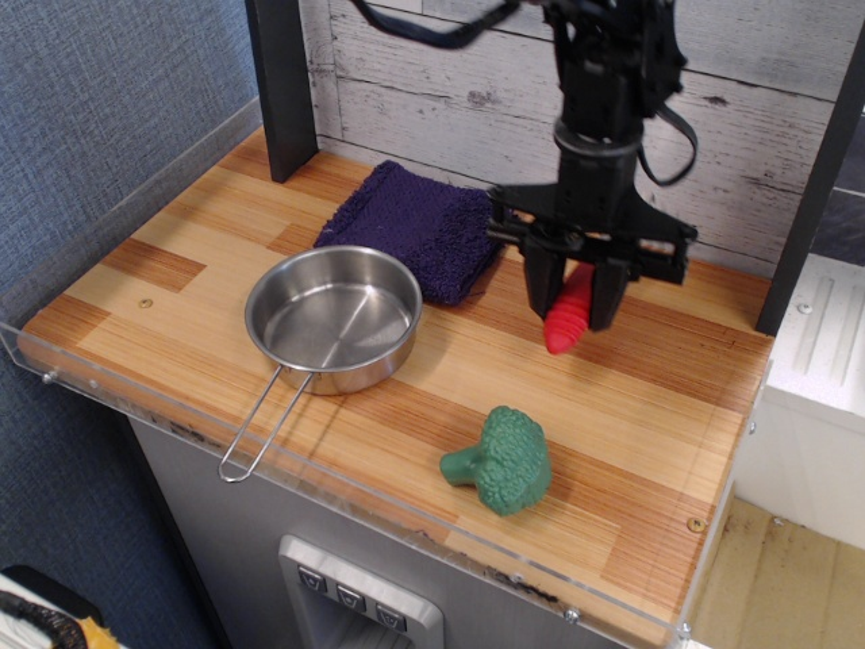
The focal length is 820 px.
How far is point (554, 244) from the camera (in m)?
0.41
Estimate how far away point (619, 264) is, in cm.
39.5
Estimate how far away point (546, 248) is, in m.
0.41
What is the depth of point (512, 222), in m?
0.42
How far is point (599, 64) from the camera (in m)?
0.34
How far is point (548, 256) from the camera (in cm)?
40.9
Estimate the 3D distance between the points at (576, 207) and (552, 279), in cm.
5.3
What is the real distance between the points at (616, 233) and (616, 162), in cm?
3.8
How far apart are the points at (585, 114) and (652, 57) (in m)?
0.04
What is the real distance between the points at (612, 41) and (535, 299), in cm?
13.6
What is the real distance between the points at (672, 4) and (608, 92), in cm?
4.1
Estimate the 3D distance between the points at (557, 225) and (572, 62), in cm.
9.7
